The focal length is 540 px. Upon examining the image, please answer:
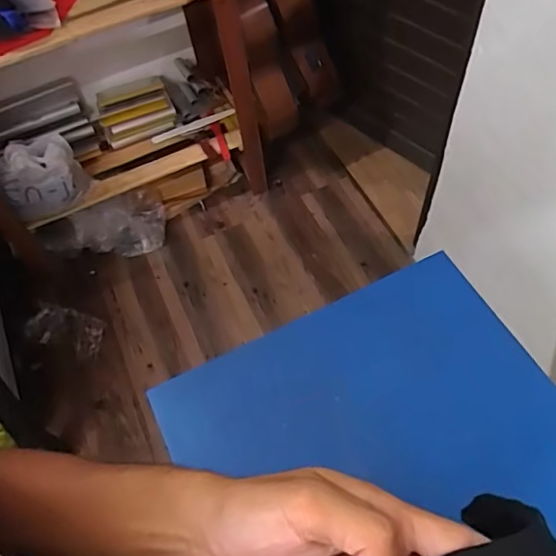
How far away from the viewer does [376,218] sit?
192.0cm

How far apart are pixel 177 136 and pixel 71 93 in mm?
344

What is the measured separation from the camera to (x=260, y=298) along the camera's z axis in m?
1.713

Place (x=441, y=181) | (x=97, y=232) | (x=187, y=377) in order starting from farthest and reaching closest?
(x=97, y=232)
(x=441, y=181)
(x=187, y=377)

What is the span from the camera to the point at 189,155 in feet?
5.416

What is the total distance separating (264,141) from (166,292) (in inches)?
23.44

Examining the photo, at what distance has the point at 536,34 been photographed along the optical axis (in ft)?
2.933

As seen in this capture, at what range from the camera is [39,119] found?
1639mm

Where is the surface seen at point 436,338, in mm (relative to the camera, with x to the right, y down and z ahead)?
(254, 96, 879)

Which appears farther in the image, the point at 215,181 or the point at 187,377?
the point at 215,181

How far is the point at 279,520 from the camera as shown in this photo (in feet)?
0.788

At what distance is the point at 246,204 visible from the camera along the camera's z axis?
192.6cm

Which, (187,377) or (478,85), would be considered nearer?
(187,377)

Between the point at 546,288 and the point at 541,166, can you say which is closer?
the point at 541,166

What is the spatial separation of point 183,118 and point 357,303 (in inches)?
44.91

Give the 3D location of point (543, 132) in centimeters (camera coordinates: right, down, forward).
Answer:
(50.3, -27.7, 101.9)

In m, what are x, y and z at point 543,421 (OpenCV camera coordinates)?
(0.409, 0.219, 0.858)

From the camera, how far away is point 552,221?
112.1 cm

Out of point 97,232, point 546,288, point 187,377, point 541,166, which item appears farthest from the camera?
point 97,232

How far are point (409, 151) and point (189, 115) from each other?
2.813ft

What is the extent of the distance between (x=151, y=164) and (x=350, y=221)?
0.708 m

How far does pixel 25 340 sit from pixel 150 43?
1.009m

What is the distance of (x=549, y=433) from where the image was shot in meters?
0.853
